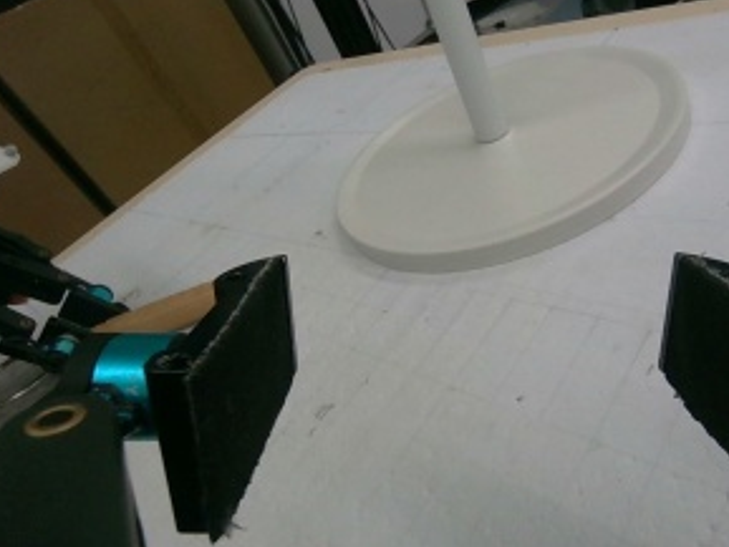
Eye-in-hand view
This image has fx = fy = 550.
Question: How far off is the surface at (21,182) from whoever took this picture?
Answer: 1724 millimeters or so.

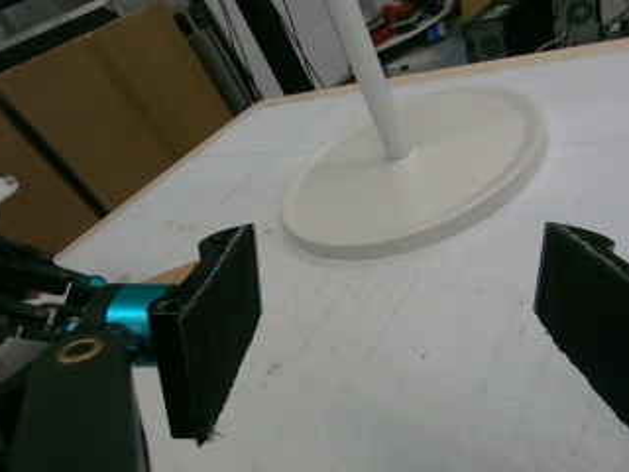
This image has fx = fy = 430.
Question: How far off is the surface at (574,213) from whoever took this picture?
Answer: 213 millimeters or so.

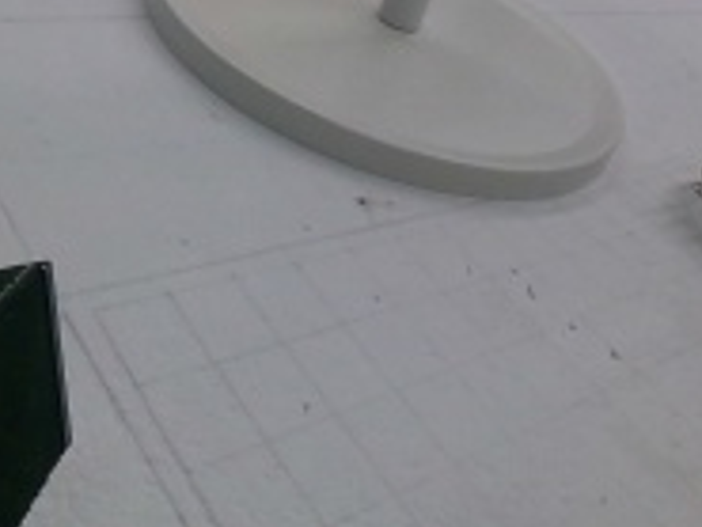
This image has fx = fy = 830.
Question: How far off is the surface at (369,483) from whoever took this picture?
Answer: 184 millimeters or so.

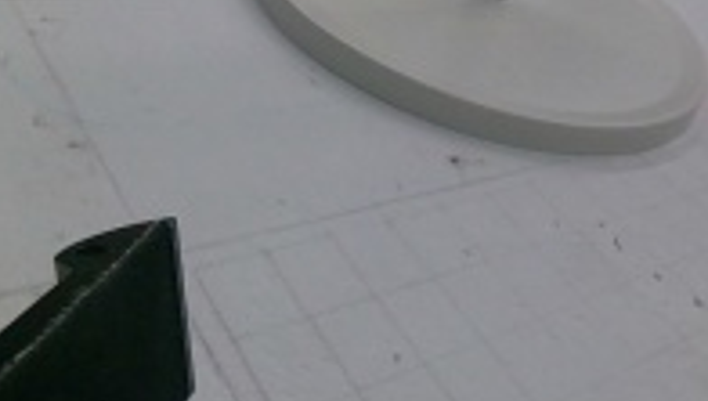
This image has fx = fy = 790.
Question: How far off is the surface at (583,110) from whoever took this picture?
Answer: 285 millimeters or so.

